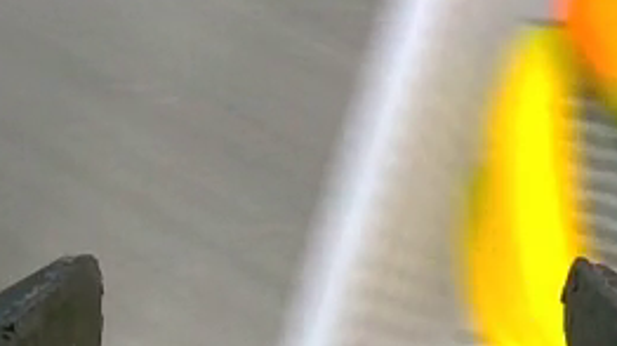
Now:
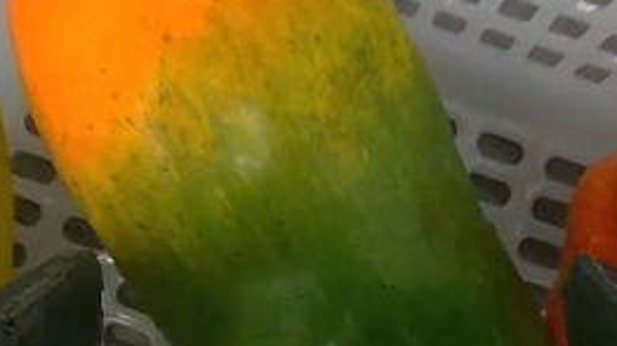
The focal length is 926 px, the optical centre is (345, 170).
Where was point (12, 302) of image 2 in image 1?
on the gripper
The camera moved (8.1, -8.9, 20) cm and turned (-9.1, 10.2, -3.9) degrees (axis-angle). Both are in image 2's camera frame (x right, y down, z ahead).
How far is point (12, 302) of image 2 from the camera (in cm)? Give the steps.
Same point in image 1: it moves with the camera, so can't triangulate
Depth ~ 12.0 cm
